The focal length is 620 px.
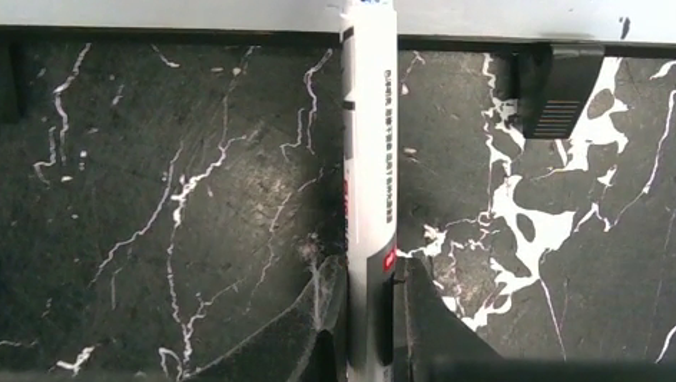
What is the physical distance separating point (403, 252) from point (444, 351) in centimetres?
10.2

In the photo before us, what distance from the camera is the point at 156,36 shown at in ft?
0.524

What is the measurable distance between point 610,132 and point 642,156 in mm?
13

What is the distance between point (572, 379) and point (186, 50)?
16.4 centimetres

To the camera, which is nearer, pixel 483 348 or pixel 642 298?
pixel 483 348

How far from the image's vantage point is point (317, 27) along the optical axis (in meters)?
0.149

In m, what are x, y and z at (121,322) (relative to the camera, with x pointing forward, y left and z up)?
(0.200, 0.066, -0.041)

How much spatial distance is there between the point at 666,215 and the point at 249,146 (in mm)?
129

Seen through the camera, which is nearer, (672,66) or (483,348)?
(483,348)

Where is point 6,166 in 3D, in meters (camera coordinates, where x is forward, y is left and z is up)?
(0.189, 0.095, 0.007)

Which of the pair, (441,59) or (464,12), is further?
(441,59)

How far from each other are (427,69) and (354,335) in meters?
0.085

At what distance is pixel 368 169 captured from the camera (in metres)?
0.115

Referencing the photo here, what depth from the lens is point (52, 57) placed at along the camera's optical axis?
181mm

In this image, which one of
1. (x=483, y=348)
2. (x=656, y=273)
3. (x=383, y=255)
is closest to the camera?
(x=483, y=348)

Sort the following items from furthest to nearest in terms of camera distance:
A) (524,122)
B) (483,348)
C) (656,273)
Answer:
(656,273) → (524,122) → (483,348)

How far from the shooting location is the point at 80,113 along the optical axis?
185mm

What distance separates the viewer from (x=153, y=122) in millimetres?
184

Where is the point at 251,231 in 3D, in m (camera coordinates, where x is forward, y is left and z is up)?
(0.190, 0.025, -0.012)

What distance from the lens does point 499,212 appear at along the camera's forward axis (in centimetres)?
18.5

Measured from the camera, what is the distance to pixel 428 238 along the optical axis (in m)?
0.188

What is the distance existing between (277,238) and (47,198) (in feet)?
0.221

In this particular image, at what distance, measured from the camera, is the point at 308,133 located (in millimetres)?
183
